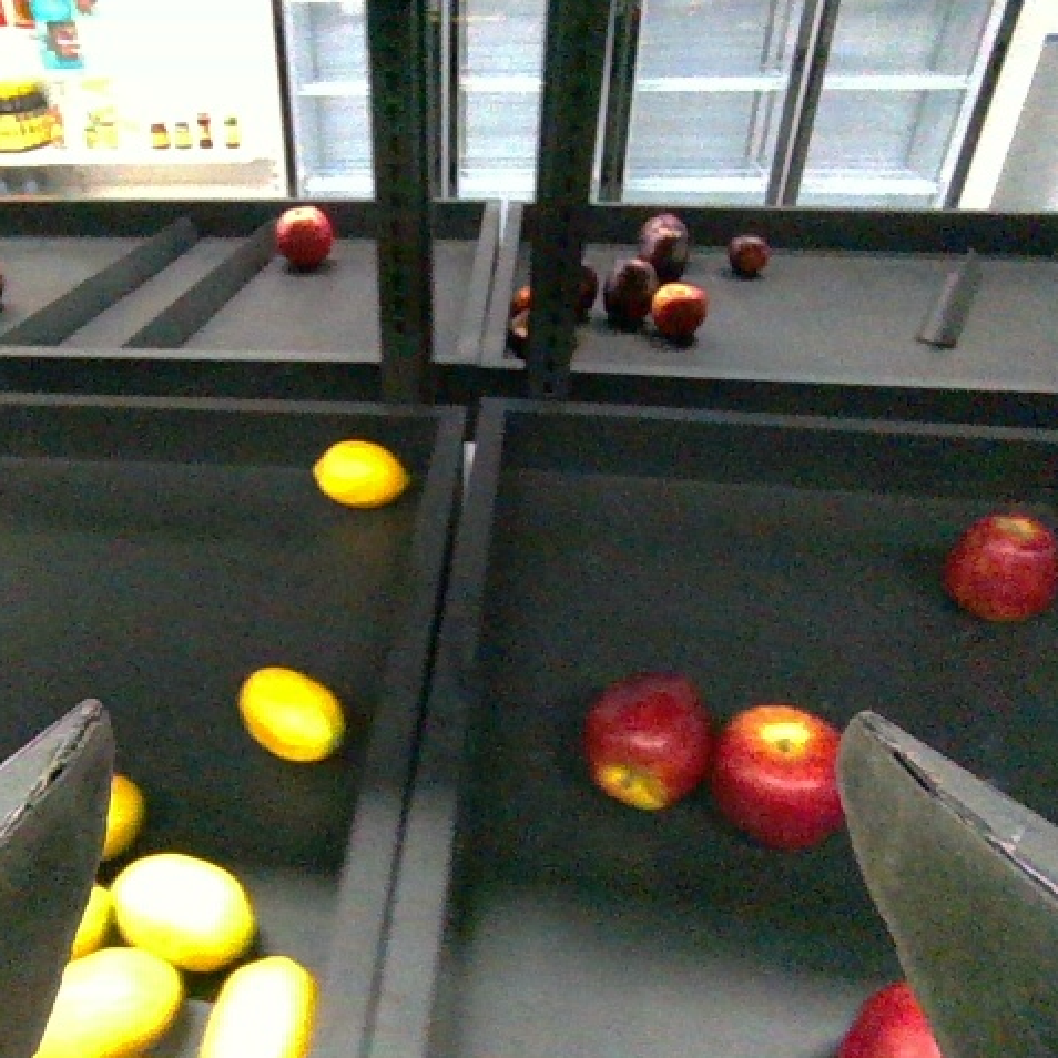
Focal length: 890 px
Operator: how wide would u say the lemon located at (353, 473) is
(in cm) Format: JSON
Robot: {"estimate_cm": 8.3}
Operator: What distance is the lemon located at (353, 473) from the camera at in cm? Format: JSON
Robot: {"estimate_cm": 88.5}
